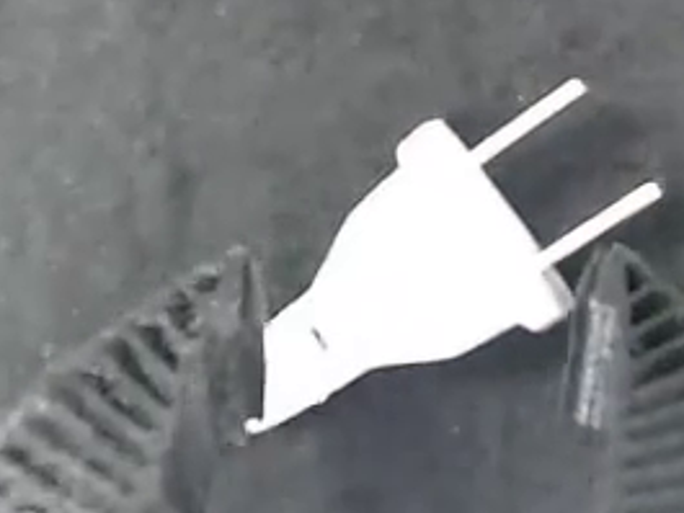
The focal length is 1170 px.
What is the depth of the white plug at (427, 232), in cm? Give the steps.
Physical size ≈ 2.3 cm
Edges: (397, 146), (469, 348)
Size in the image = sqrt((469 - 397)^2 + (348 - 146)^2) = 214 px
Depth = focal length * physical size / size in the image = 1170 * 2.3 / 214 = 12.6 cm
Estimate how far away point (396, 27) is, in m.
0.131
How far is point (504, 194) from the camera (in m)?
0.128
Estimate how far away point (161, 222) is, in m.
0.138
